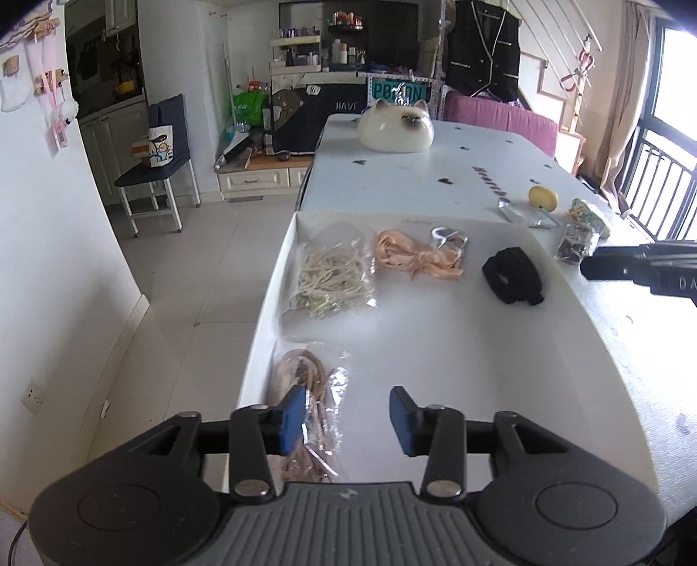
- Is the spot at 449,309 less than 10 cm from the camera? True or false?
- False.
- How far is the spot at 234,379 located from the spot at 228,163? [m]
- It's about 1.528 m.
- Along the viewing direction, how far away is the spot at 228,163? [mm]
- Its depth is about 1894 mm.
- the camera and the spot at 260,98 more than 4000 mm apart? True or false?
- False.
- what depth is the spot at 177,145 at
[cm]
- It's about 152.6 cm away.
